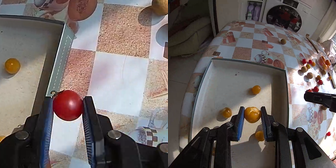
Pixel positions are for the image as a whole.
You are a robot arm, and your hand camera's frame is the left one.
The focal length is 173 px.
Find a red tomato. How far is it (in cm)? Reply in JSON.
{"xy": [67, 105], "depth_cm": 11.1}
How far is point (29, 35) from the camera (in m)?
0.243
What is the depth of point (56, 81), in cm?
19.3
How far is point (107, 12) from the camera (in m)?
0.211
